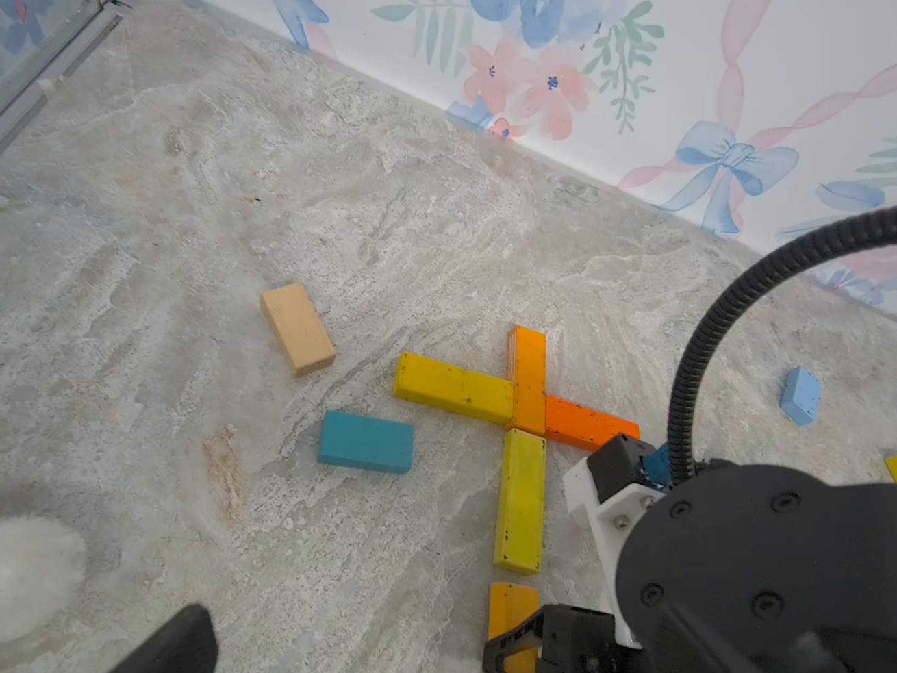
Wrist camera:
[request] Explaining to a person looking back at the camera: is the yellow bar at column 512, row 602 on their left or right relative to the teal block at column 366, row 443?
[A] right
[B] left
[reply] B
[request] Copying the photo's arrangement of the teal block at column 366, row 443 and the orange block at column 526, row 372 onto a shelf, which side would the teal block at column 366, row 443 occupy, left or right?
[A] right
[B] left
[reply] B
